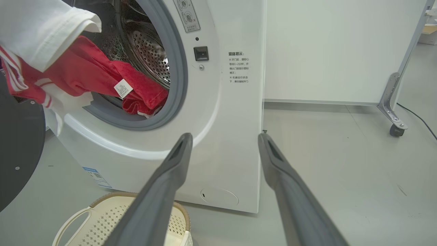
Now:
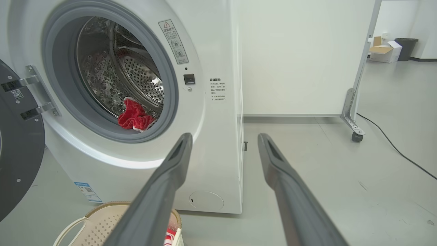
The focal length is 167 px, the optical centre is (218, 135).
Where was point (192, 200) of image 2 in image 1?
[203, 195]
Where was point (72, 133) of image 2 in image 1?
[75, 118]
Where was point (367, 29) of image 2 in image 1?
out of view
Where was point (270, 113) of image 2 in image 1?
[294, 99]
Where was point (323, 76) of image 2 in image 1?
[362, 56]
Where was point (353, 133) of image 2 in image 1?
[393, 126]
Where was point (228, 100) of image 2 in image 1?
[252, 82]
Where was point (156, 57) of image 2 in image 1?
[159, 24]
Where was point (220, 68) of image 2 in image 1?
[242, 37]
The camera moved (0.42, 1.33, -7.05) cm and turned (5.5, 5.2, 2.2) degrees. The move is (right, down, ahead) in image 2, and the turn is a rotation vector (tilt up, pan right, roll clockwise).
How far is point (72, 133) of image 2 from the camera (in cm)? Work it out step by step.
Match in image 1: (75, 118)
Lens distortion: small
Corrected for the turn = (75, 118) rotated by (-5.5, -5.2, -2.2) degrees = (47, 140)
Shift in x = 47 - 72 = -25 px
Pixels from centre = 47 - 218 = -171 px
Depth = (focal length * move right - pixels from centre * move ahead) / shift = (167 * 0.42 - (-171) * (-7.05)) / (-25) = (70.14 - 1205.55) / (-25) = -1135.41 / (-25) = 45.4 cm
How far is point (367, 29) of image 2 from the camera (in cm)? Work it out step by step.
Match in image 1: out of view, so can't triangulate
Depth ~ 69.1 cm
